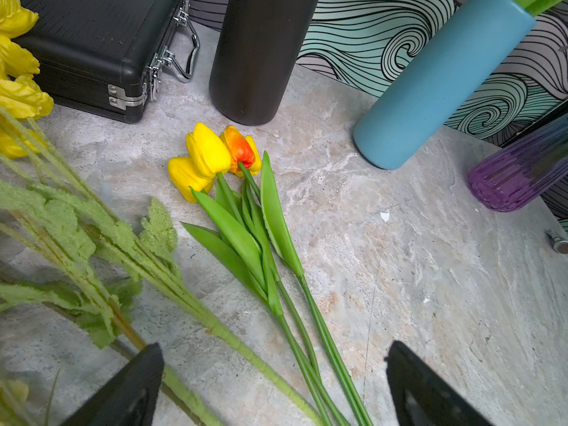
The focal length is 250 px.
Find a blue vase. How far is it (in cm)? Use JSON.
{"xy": [488, 25], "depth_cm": 26.4}
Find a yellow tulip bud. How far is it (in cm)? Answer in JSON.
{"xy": [184, 175], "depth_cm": 23.4}
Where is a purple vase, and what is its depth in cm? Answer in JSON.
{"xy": [513, 176], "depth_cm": 45.6}
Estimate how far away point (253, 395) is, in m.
0.194
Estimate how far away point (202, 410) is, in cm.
17.3
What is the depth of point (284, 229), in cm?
24.3
